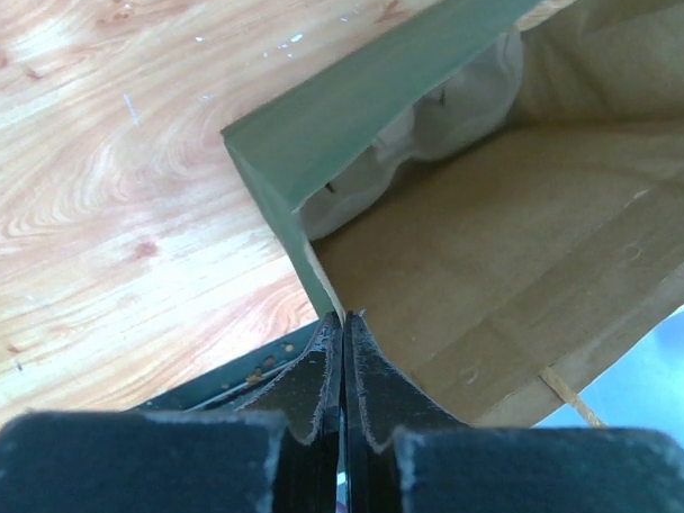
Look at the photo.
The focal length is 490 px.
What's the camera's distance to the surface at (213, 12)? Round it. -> Depth: 0.35 m.
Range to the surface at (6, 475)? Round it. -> 0.03 m.
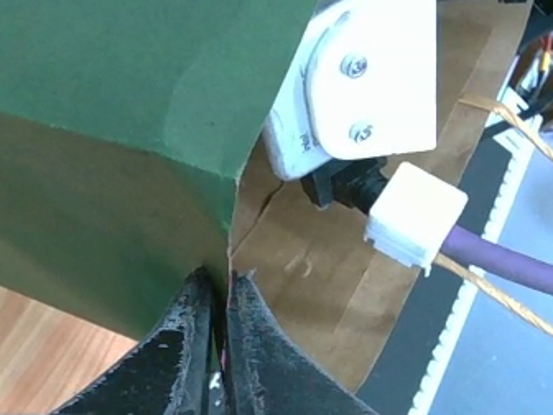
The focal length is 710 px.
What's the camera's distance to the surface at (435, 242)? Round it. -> Depth: 0.17 m.
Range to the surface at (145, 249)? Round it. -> 0.14 m.
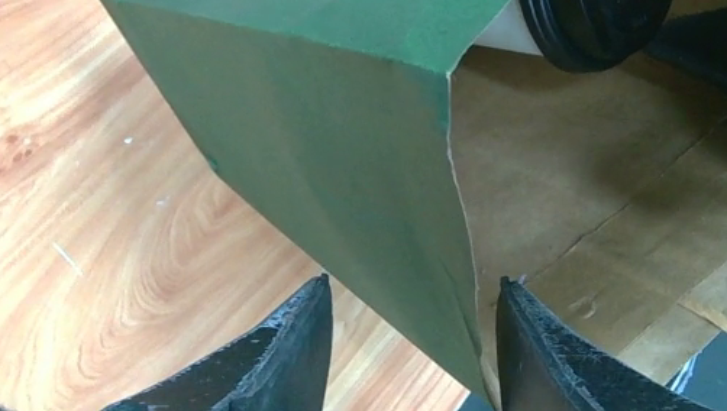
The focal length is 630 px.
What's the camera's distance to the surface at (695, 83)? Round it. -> Depth: 0.25 m.
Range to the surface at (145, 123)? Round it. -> 0.36 m.
